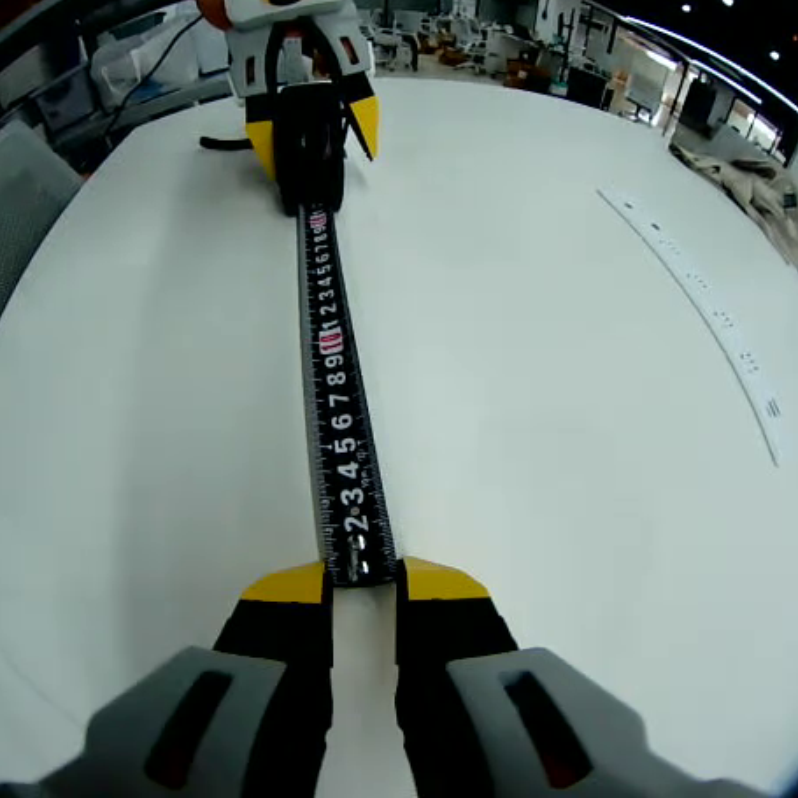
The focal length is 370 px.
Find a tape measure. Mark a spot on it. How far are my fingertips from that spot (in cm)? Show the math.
Where the fingertips would meet: pixel (379, 558), depth ≈ 12.5 cm
Tape measure: pixel (358, 551), depth ≈ 11.6 cm
Forward = object depth - fingertip depth = 11.6 - 12.5 = -0.9 cm
Right of the fingertips ≈ -0.7 cm
Down from the fingertips ≈ -0.8 cm
Total distance = sqrt(forward^2 + right^2 + down^2) = sqrt((-0.9)^2 + (-0.7)^2 + (-0.8)^2) = 1.4 cm
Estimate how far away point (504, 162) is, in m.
0.29
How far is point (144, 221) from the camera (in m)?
0.24
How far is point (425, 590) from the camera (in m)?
0.09
